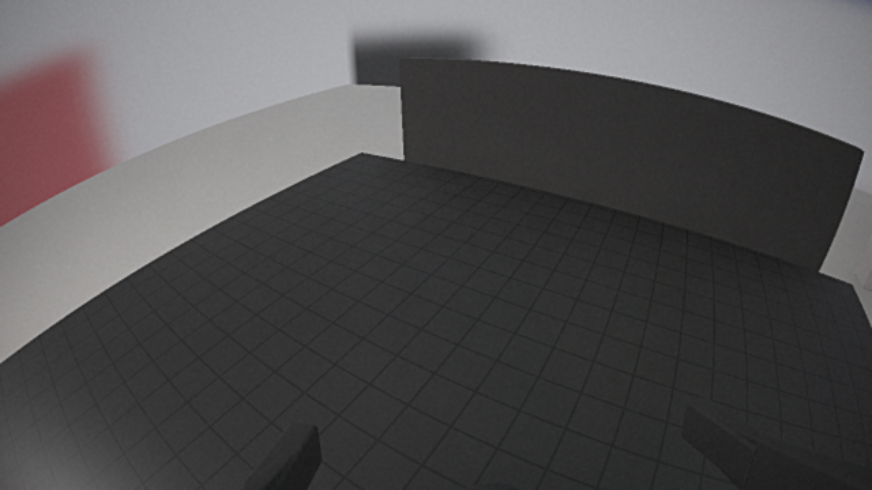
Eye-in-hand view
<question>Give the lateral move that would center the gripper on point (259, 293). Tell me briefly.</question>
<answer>The sideways correction needed to align the end effector with point (259, 293) is 173 millimetres left.</answer>
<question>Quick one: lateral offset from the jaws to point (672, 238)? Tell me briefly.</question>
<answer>To be in line with point (672, 238), the fingertips should slide 229 millimetres right.</answer>
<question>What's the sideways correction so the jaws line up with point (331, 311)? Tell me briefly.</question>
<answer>To be in line with point (331, 311), the fingertips should slide 103 millimetres left.</answer>
